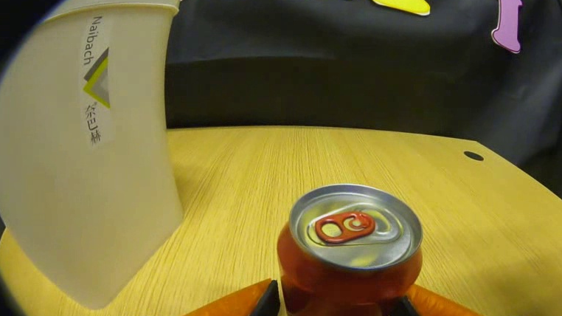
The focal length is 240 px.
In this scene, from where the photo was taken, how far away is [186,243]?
0.662 ft

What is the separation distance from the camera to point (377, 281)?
2.63 inches

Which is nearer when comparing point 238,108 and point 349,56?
point 349,56

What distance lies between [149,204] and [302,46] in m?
0.397

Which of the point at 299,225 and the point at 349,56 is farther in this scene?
the point at 349,56

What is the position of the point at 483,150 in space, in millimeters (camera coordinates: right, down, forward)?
(511, -46, 444)

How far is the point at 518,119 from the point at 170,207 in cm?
85.6

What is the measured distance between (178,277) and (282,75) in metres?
0.421

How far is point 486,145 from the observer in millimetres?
500

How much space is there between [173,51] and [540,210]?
0.763 meters

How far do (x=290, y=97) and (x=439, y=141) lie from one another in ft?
1.214

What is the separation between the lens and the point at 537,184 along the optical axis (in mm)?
272

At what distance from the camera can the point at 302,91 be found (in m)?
0.473

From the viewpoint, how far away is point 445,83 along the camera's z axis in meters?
0.434

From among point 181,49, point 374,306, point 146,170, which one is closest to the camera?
point 374,306

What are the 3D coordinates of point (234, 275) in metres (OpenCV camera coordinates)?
(-0.043, 0.102, 0.166)

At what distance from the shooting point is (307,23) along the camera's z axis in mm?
389

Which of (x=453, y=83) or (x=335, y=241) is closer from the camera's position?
(x=335, y=241)

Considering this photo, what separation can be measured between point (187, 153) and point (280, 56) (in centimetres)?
26.6

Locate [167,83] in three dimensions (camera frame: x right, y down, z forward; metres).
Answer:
(-0.257, -0.188, 0.452)

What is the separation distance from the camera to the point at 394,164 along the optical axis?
0.349 metres

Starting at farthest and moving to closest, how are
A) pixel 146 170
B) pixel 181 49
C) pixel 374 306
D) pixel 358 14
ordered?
pixel 181 49 → pixel 358 14 → pixel 146 170 → pixel 374 306

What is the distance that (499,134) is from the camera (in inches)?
18.63
